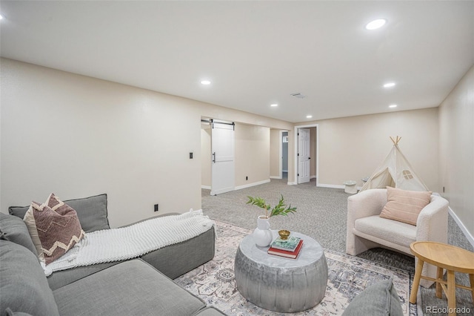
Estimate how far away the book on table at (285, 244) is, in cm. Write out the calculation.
Opposite edges: (273, 240), (298, 245)
Actual span ≈ 21.9 cm
Span in the image = √((298 - 273)² + (245 - 240)²) = 25 px
Focal length ≈ 220 px
Distance = focal length · actual span / span in the image = 220 · 21.9 / 25 = 192.7 cm
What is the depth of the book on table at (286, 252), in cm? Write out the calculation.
Opposite edges: (267, 252), (303, 243)
Actual span ≈ 29.9 cm
Span in the image = √((303 - 267)² + (252 - 243)²) = 37 px
Distance = focal length · actual span / span in the image = 220 · 29.9 / 37 = 177.8 cm
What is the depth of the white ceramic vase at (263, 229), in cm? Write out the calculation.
Opposite edges: (259, 215), (265, 247)
Actual span ≈ 28.4 cm
Span in the image = √((265 - 259)² + (247 - 215)²) = 33 px
Distance = focal length · actual span / span in the image = 220 · 28.4 / 33 = 189.3 cm
